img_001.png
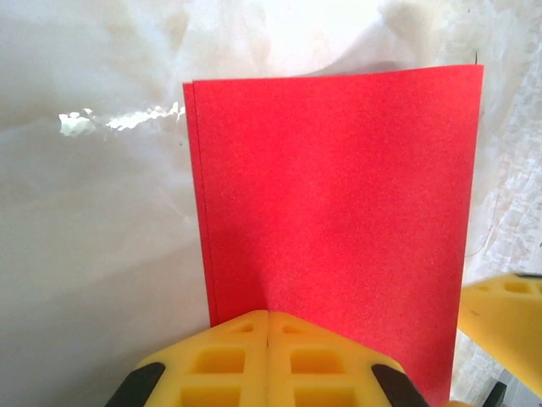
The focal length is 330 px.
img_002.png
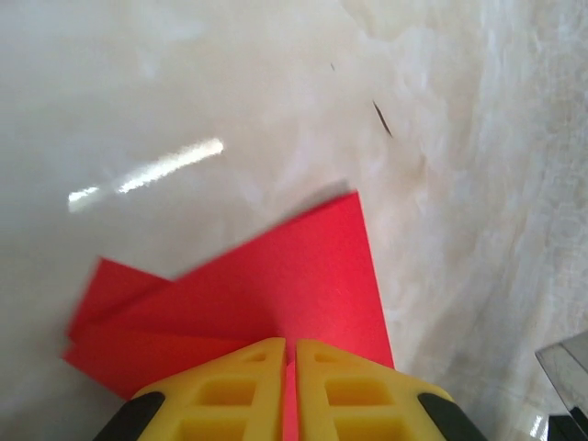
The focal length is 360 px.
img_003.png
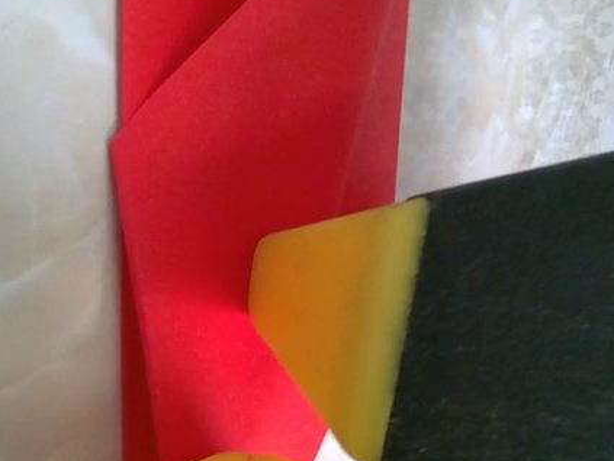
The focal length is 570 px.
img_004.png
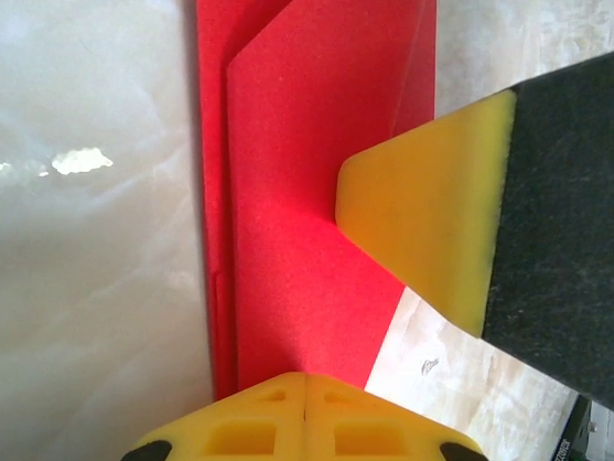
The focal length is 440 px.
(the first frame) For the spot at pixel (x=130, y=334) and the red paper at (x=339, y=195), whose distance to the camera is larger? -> I think the red paper at (x=339, y=195).
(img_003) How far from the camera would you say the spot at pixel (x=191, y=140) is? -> Somewhere near 96 millimeters.
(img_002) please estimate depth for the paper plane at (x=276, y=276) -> That's 93 millimeters.
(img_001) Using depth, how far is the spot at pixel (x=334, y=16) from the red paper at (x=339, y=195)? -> approx 45 millimeters
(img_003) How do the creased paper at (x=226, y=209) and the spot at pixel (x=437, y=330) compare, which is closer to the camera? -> The spot at pixel (x=437, y=330) is closest.
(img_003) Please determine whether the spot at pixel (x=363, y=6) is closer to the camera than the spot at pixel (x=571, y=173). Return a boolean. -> false
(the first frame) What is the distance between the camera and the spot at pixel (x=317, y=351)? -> Approximately 71 millimeters.
